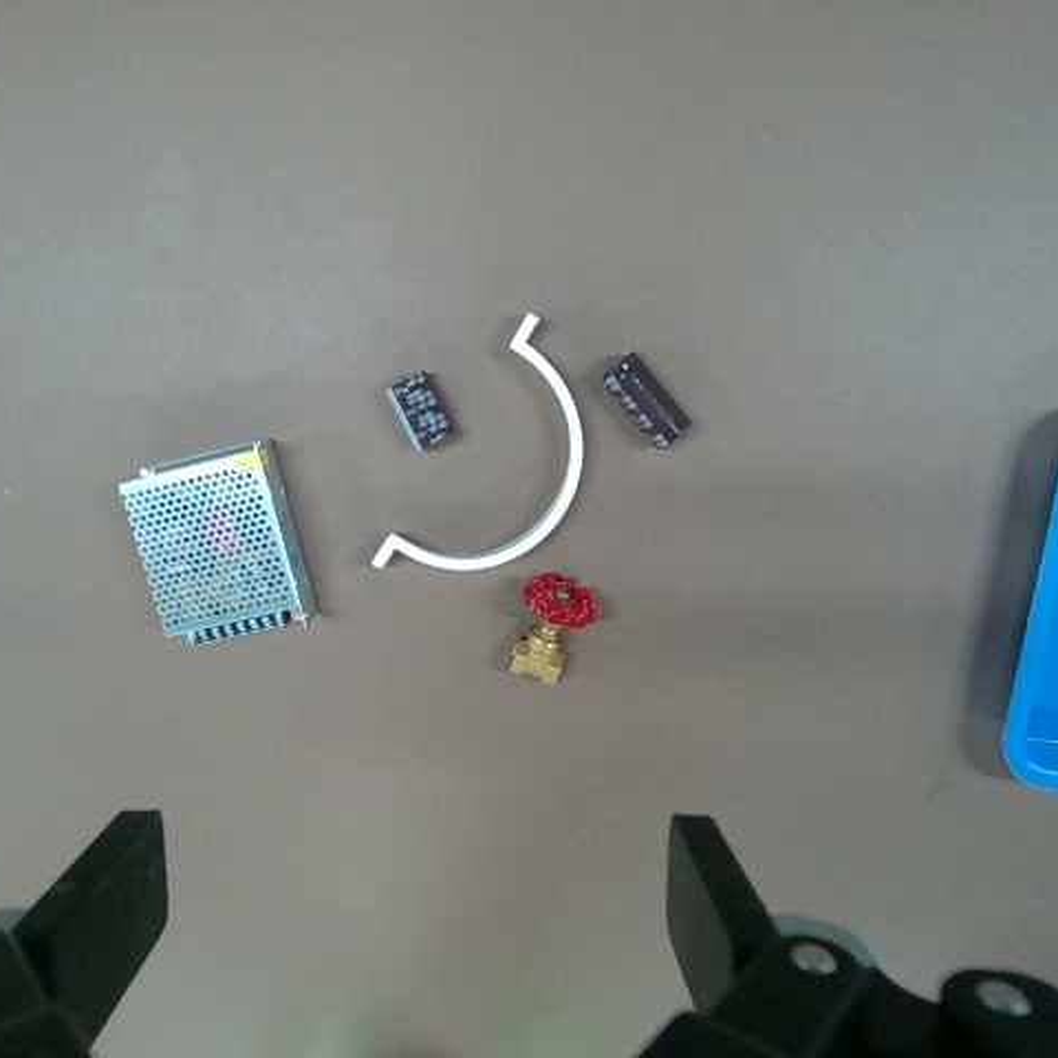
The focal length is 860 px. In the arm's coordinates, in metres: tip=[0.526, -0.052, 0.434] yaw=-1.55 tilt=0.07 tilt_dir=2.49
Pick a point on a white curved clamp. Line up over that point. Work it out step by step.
White curved clamp: at (499, 556)
Spot straight below the gripper: (483, 536)
Error right in the picture ~ 0.011 m
Error up in the picture ~ -0.010 m
Picture right, in the arm's axes = (cos(yaw), sin(yaw)) = (cos(-1.55), sin(-1.55)) = (0.021, -1.000)
Picture up, in the arm's axes = (-sin(yaw), cos(yaw)) = (1.000, 0.021)
Move = error right * picture right + error up * picture up = 0.011 * (0.021, -1.000) + (-0.010) * (1.000, 0.021) = (-0.010, -0.011) m
New position = tip + move = (0.526, -0.052) + (-0.010, -0.011) = (0.516, -0.063) m
Length of the move = sqrt((-0.010)**2 + (-0.011)**2) = 0.015 m
Lined up already (within 0.02 m)? 0.015 < 0.02, so yes
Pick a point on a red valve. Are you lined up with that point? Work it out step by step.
Red valve: at (554, 596)
Spot straight below the gripper: (483, 536)
Error right in the picture ~ 0.047 m
Error up in the picture ~ -0.037 m
Picture right, in the arm's axes = (cos(yaw), sin(yaw)) = (cos(-1.55), sin(-1.55)) = (0.021, -1.000)
Picture up, in the arm's axes = (-sin(yaw), cos(yaw)) = (1.000, 0.021)
Move = error right * picture right + error up * picture up = 0.047 * (0.021, -1.000) + (-0.037) * (1.000, 0.021) = (-0.036, -0.048) m
New position = tip + move = (0.526, -0.052) + (-0.036, -0.048) = (0.490, -0.100) m
Length of the move = sqrt((-0.036)**2 + (-0.048)**2) = 0.060 m
Lined up (within 0.02 m)? 0.060 >= 0.02, so no
